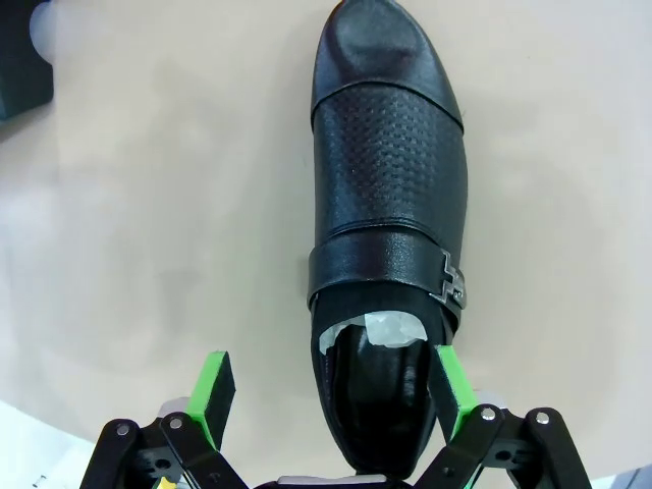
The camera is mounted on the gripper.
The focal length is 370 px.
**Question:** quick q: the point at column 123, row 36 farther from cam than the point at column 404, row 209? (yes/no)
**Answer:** Yes

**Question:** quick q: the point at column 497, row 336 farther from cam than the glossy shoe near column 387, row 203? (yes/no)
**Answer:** Yes

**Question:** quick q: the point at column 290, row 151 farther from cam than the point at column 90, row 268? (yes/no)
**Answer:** No

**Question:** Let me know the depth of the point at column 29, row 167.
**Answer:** 28.6 cm

